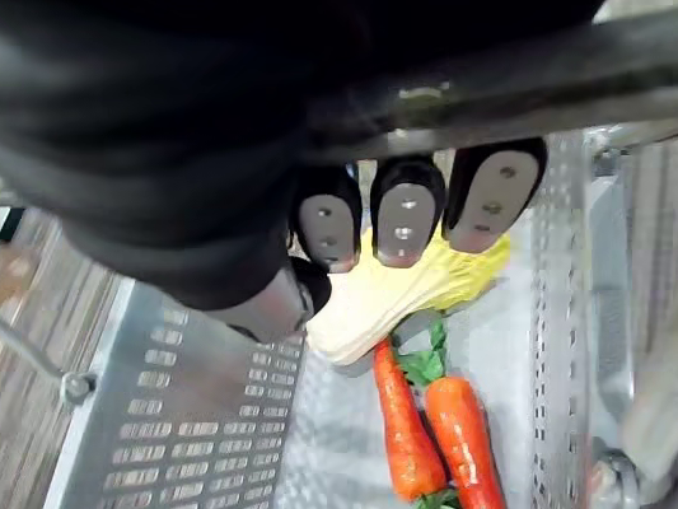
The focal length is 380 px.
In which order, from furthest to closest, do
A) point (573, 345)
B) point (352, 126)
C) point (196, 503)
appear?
point (196, 503), point (573, 345), point (352, 126)

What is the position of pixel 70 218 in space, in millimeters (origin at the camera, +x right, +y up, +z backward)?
(-42, 6, -61)

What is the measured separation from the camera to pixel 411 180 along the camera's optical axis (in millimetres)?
84

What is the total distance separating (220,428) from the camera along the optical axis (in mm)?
292

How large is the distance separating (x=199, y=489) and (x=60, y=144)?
29.8 cm

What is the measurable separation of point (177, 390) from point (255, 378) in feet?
0.292

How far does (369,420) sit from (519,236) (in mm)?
219

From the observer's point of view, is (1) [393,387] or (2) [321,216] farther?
(1) [393,387]

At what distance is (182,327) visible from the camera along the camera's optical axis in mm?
256

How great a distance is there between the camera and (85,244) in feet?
0.219

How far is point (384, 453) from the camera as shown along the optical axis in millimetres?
339

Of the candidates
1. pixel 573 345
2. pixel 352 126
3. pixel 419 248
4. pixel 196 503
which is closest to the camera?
pixel 352 126

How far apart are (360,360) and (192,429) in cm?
15.9

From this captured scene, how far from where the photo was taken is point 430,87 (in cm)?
6.1

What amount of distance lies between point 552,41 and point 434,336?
0.308m

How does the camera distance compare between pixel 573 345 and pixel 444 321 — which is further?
pixel 444 321

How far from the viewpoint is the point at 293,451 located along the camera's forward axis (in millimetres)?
369

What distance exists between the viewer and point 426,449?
301 mm

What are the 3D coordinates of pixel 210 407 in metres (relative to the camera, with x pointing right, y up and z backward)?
(-0.097, -0.116, -0.281)

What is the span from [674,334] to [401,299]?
224 millimetres

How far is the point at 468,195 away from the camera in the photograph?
90 millimetres

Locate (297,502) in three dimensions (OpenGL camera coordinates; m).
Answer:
(-0.040, -0.237, -0.350)

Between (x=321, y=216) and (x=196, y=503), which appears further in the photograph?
(x=196, y=503)
